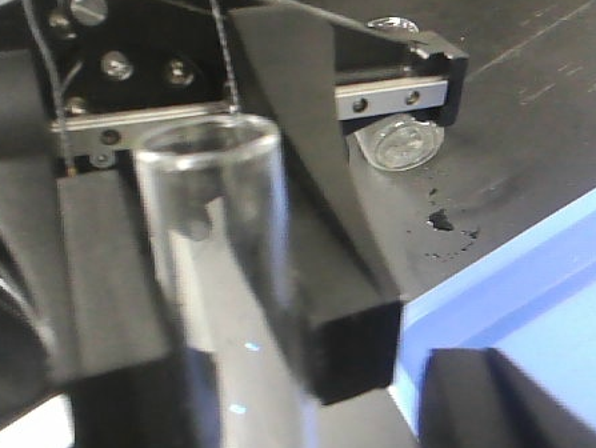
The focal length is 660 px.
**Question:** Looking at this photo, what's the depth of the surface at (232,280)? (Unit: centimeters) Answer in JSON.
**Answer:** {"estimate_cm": 9.0}

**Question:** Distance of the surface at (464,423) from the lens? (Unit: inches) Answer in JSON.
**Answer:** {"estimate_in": 3.5}

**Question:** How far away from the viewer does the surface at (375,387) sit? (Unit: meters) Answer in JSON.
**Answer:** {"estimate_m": 0.109}

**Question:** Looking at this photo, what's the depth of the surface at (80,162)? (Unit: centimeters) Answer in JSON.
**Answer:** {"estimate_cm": 14.6}

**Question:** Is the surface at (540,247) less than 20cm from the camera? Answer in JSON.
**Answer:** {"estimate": false}

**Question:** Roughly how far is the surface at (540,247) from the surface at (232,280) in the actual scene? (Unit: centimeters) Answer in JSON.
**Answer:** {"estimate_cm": 33.8}

